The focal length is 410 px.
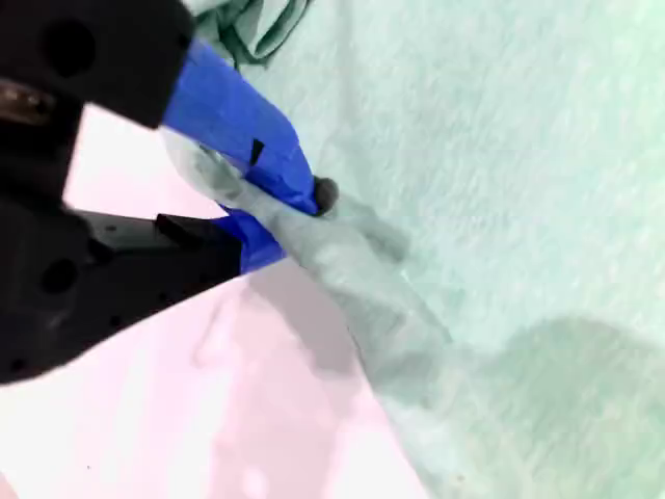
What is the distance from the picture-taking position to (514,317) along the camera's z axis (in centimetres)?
11.4

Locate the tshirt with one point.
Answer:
(499, 156)
